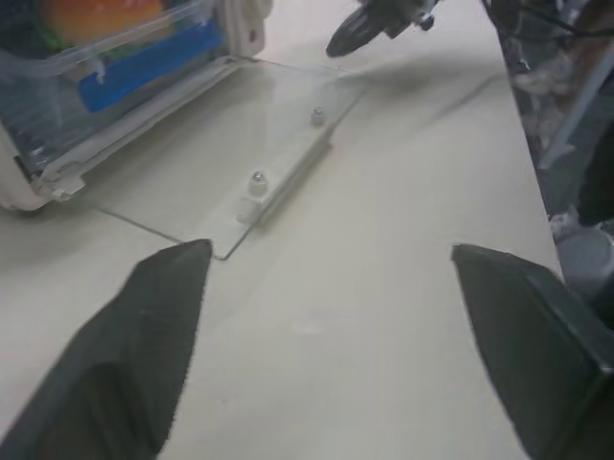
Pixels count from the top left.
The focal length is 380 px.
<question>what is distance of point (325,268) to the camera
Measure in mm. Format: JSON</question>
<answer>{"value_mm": 228}</answer>
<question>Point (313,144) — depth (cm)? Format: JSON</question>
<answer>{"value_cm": 32.0}</answer>
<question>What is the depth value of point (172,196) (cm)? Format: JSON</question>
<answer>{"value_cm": 27.2}</answer>
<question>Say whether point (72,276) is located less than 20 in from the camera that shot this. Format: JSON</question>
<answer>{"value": true}</answer>
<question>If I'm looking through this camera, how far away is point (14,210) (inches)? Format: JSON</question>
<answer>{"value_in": 10.2}</answer>
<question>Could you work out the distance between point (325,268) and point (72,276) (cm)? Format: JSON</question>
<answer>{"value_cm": 15.0}</answer>
